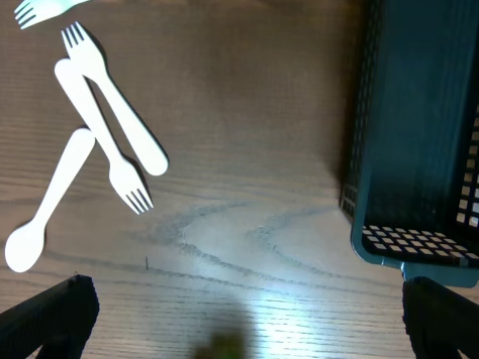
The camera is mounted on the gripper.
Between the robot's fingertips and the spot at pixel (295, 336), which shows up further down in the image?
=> The spot at pixel (295, 336).
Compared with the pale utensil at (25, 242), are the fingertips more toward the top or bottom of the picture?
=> Bottom.
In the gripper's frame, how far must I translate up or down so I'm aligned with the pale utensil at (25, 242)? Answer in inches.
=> Down 5.0 in.
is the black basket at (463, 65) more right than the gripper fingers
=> Yes.
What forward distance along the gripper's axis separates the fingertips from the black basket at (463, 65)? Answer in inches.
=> 9.7 in.
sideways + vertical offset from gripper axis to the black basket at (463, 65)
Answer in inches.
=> Right 7.9 in, up 1.3 in.
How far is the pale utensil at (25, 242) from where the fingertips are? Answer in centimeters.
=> 31.5 cm.
